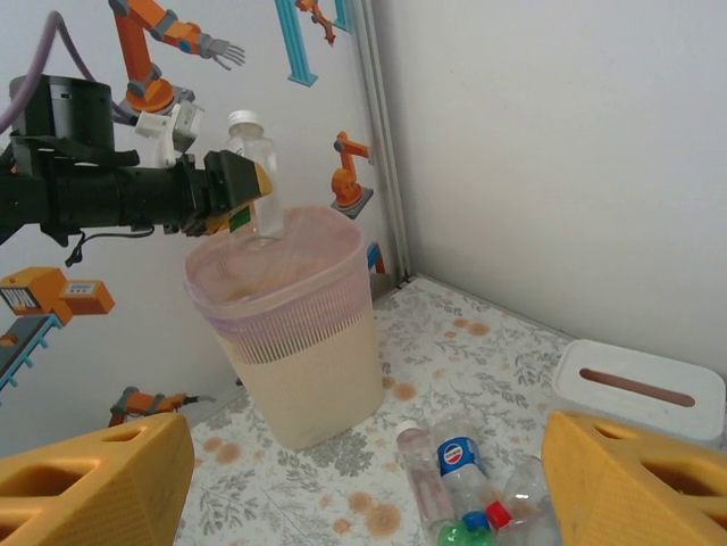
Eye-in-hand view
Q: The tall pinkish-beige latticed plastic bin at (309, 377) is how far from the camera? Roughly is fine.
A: ~25 inches
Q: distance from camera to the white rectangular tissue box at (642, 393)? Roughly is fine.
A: ~23 inches
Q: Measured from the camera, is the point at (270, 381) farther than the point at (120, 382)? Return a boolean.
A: false
